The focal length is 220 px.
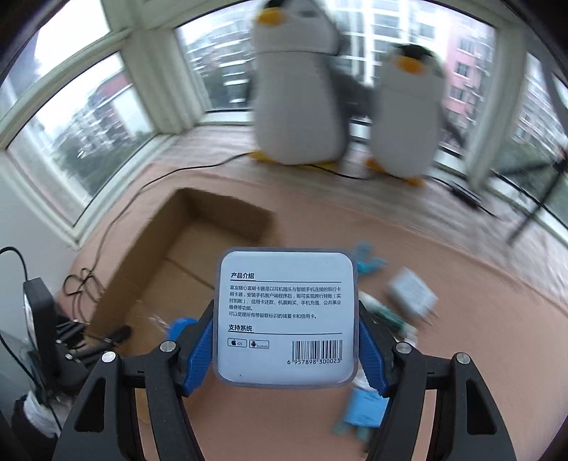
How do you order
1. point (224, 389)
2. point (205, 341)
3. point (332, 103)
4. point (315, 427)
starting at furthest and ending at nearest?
point (332, 103) → point (224, 389) → point (315, 427) → point (205, 341)

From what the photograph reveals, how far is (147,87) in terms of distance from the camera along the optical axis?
1.205ft

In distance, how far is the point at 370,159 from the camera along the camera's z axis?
32.7 centimetres

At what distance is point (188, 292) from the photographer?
10.14 inches

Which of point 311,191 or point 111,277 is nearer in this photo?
point 111,277

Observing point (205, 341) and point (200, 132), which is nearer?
point (205, 341)

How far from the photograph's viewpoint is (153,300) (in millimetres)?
258

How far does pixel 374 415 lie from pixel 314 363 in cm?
14.2

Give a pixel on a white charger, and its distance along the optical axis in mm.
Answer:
(412,294), 200 mm

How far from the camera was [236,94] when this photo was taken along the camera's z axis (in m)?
0.433

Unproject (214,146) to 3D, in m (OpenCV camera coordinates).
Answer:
(-0.158, -0.225, 0.440)

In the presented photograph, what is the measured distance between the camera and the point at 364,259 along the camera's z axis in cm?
25.2

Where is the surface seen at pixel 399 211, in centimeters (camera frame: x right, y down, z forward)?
(16.4, -5.0, 28.4)

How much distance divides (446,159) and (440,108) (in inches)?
6.47

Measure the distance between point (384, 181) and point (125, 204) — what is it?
524 millimetres

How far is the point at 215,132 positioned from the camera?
1.562 ft

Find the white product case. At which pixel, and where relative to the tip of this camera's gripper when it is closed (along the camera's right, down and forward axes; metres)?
[286, 317], offset (-0.001, -0.004, -0.034)

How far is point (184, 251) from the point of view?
0.952 ft
